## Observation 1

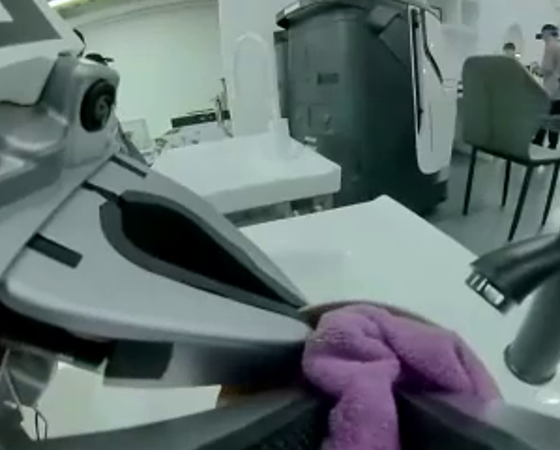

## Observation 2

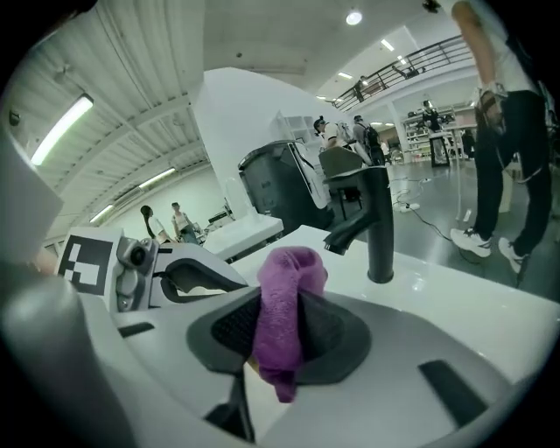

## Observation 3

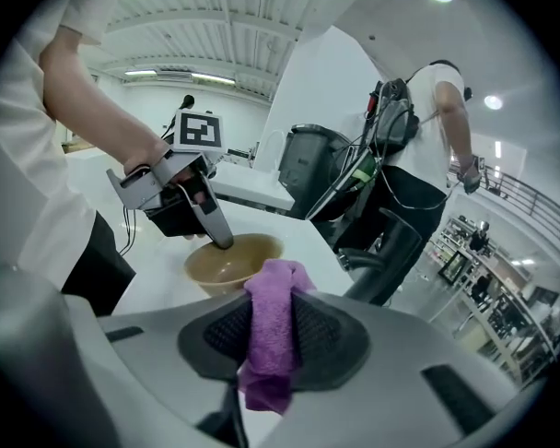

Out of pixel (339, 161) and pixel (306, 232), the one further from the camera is pixel (339, 161).
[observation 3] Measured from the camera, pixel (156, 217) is 15.1 centimeters away.
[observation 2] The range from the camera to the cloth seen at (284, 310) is 8.5 centimeters.
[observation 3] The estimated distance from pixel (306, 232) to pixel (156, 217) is 38.3 centimeters.
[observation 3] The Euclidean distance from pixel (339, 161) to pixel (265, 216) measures 94.1 centimeters.
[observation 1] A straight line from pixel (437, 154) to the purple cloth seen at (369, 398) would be 137.5 centimeters long.
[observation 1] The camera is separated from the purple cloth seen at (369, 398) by 8.0 centimeters.
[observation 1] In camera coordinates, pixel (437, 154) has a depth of 118.7 centimeters.
